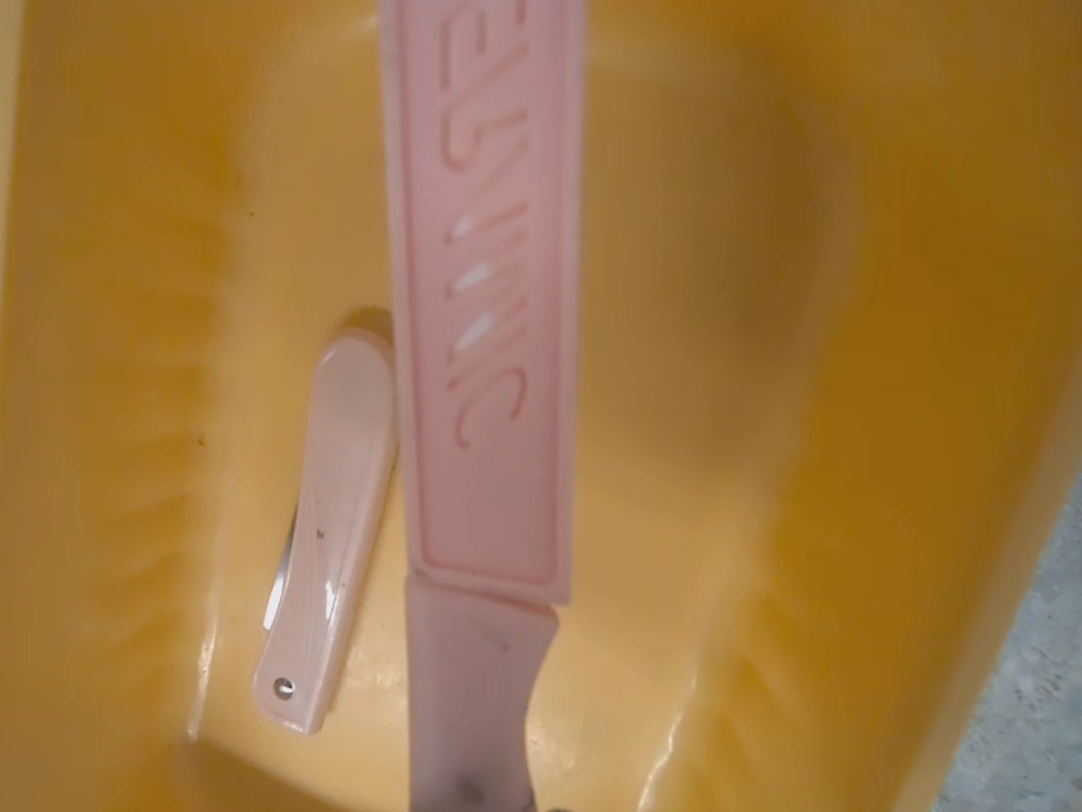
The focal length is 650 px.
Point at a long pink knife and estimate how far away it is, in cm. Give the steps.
Location: (485, 261)
Opposite edges: (402, 435), (572, 440)
Apparent size = √((572 - 402)² + (440 - 435)²) = 170 px
Real size ≈ 1.9 cm
Distance from the camera = focal length × real size / apparent size = 650 × 1.9 / 170 = 7.3 cm
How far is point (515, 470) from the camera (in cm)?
7.1
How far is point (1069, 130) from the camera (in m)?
0.093
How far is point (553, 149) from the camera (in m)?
0.064
